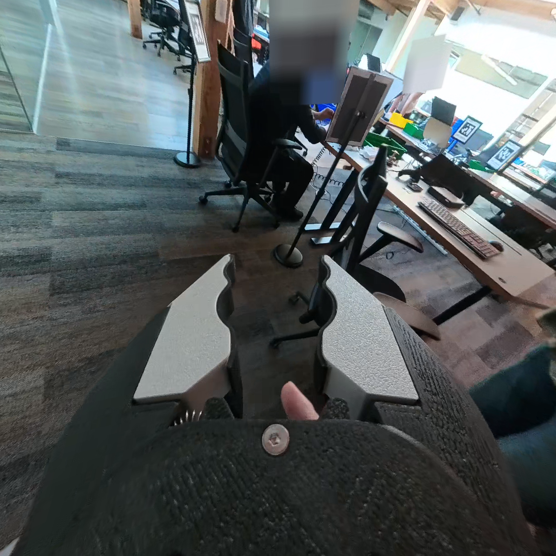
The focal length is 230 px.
[request] the depth at point (449, 14)? Answer in feet.
[reply] 15.0 feet
[request] In this photo, does point (108, 94) lie less than 6 feet from the point the shot was taken from?
[reply] Nope
[request] What's the depth of point (466, 222) in this frame? Answer in feet.
[reply] 4.6 feet
